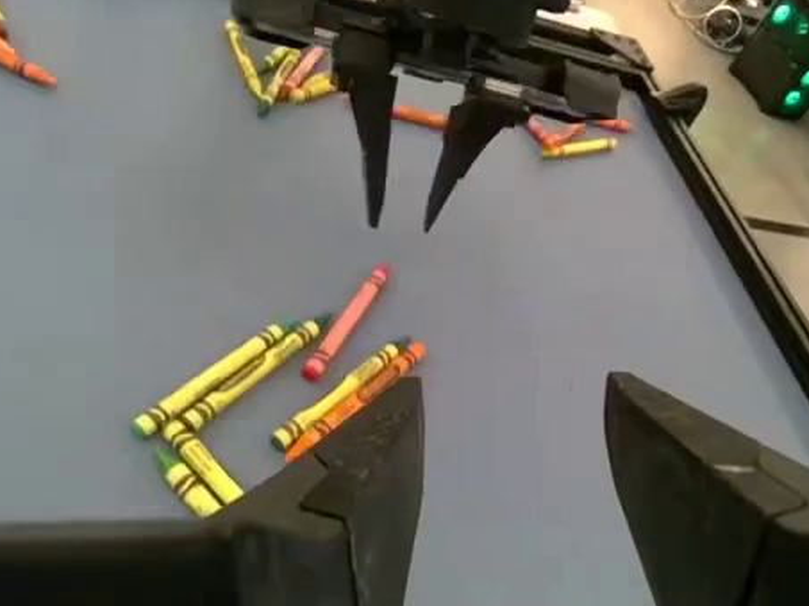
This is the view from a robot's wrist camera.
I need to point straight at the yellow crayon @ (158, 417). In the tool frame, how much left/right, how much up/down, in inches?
5.3 in left, then 2.8 in down

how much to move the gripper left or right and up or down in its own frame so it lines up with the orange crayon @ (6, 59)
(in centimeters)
27.9 cm left, then 7.5 cm up

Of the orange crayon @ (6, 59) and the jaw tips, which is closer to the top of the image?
the orange crayon @ (6, 59)

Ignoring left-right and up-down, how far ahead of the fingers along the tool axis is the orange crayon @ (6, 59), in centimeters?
roughly 27.8 cm

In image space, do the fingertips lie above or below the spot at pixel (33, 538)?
above

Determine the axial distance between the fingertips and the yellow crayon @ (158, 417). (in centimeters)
roughly 11.5 cm

